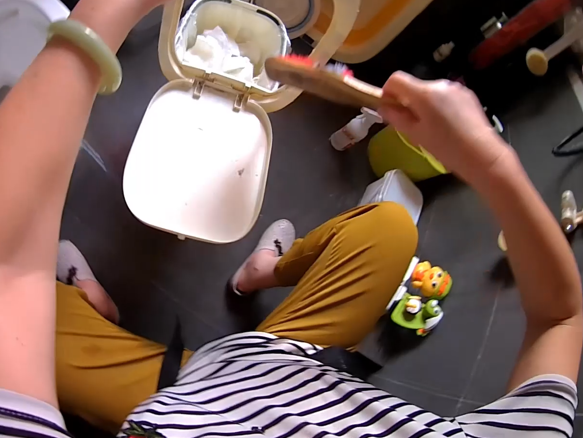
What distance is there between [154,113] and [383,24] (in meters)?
0.958

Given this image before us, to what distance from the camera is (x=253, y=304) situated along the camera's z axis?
0.791 m

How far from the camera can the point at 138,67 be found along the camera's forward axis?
0.679 m

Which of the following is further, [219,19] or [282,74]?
[219,19]

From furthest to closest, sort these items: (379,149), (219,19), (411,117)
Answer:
(379,149) → (219,19) → (411,117)

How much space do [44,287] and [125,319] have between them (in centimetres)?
57.4

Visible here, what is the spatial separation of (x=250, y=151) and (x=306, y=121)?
0.639 m

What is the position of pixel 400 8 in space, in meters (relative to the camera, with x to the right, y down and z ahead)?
(0.442, -0.734, 0.823)

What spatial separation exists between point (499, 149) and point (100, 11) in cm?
33.8

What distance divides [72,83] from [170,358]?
0.404 m

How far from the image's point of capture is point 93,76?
5.60 inches

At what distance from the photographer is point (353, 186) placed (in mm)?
1080

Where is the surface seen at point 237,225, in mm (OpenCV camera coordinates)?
(-69, 9, 378)

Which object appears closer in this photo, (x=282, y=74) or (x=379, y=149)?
(x=282, y=74)

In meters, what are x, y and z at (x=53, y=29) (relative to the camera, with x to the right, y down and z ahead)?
(-0.152, -0.129, 0.119)

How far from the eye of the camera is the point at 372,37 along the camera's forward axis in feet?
3.088

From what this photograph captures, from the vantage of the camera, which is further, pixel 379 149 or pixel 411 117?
pixel 379 149

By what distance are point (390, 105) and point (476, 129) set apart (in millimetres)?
95

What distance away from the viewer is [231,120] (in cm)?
41.4

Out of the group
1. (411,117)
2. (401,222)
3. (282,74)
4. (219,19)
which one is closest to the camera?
(411,117)

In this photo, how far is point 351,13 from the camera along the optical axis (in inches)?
10.67

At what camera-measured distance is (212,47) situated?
1.854ft

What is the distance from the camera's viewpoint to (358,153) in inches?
41.32
